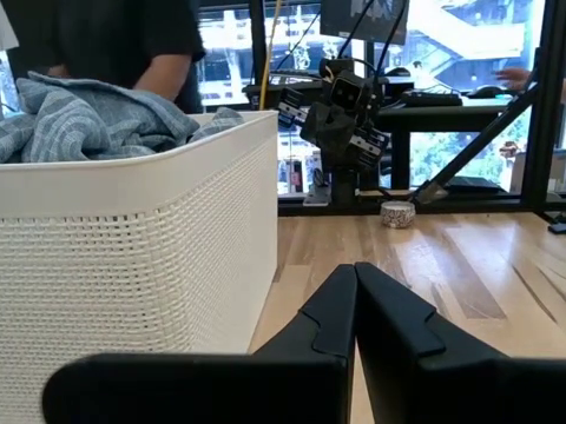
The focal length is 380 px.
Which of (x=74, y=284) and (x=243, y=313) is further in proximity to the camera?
(x=243, y=313)

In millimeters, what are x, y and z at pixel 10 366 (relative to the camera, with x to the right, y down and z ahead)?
(-163, 93, 237)

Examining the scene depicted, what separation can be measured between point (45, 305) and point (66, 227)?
0.175 ft

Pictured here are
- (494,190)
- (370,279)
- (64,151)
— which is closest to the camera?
(370,279)

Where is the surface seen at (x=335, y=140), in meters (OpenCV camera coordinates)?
(0.083, -0.111, 0.591)

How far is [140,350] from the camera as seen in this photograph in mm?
222

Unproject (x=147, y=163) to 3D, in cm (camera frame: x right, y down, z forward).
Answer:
(-6.3, -2.3, 18.4)

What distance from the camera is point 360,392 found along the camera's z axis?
1.130 ft

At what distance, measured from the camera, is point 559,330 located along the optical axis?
1.240ft

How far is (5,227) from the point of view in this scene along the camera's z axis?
199 mm

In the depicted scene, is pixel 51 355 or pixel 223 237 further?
pixel 223 237

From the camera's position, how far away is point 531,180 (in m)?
0.719

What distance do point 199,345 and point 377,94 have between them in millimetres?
977

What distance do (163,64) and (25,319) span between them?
0.739 metres

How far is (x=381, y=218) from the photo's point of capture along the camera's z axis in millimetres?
726

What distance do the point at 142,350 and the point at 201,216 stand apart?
85mm

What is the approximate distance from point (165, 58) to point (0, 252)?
0.740 meters

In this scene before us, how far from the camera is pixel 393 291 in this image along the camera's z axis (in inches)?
3.13

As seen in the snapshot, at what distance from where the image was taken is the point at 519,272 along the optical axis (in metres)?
0.503

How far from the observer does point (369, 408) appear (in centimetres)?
32.6

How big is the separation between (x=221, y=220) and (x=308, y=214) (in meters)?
0.539

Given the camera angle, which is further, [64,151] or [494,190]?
[494,190]

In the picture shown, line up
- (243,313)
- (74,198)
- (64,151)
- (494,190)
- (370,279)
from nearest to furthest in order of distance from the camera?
(370,279), (74,198), (64,151), (243,313), (494,190)
